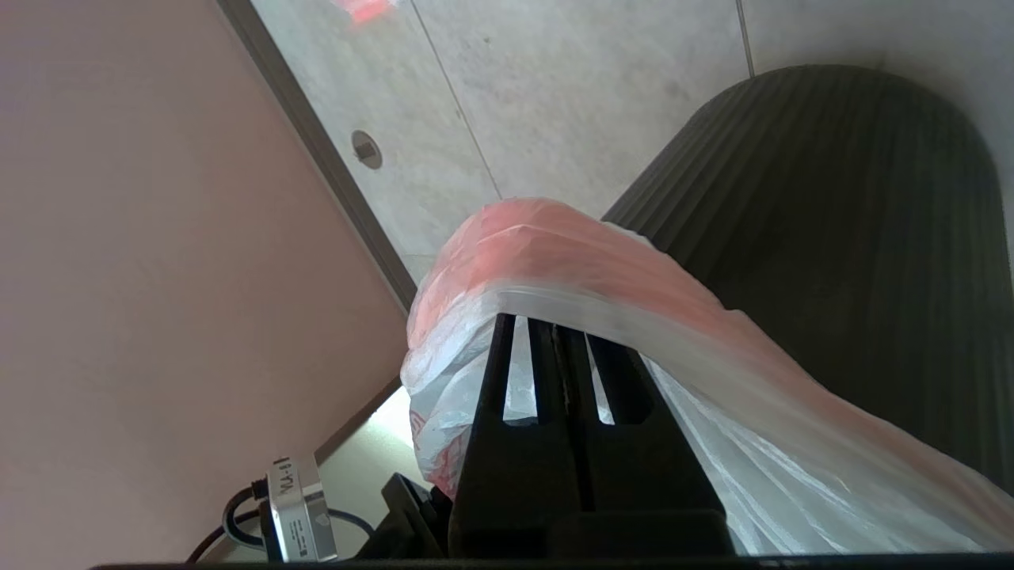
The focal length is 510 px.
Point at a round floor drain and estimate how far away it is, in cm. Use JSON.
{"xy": [364, 145], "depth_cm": 72.0}
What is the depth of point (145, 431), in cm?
64.8
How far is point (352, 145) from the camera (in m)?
0.743
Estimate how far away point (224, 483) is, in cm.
71.7
